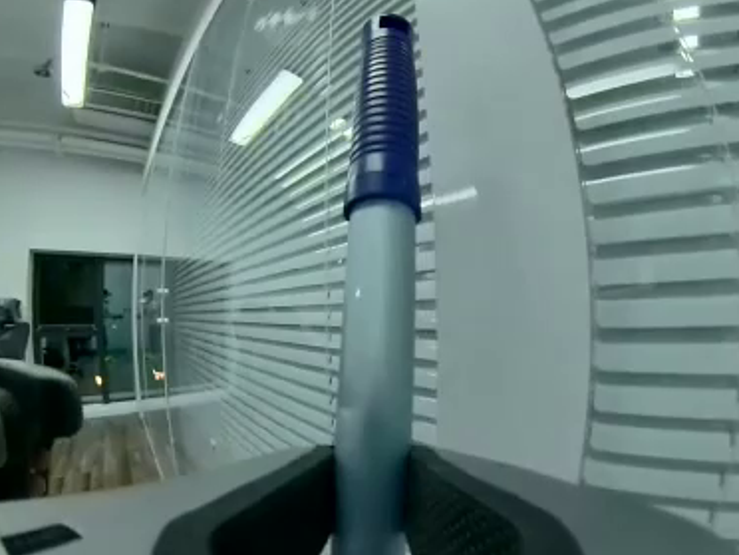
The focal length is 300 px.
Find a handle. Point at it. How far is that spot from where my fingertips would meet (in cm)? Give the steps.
Where the fingertips would meet: pixel (350, 444), depth ~ 10.7 cm
Handle: pixel (374, 390), depth ~ 9.7 cm
Forward = object depth - fingertip depth = 9.7 - 10.7 = -1.0 cm
Right of the fingertips ~ 0.9 cm
Down from the fingertips ~ -2.4 cm
Distance = sqrt(forward**2 + right**2 + down**2) = sqrt((-1.0)**2 + 0.9**2 + (-2.4)**2) = 2.8 cm
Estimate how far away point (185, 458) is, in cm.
95.4
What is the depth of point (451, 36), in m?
0.20
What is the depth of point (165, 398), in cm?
118.3
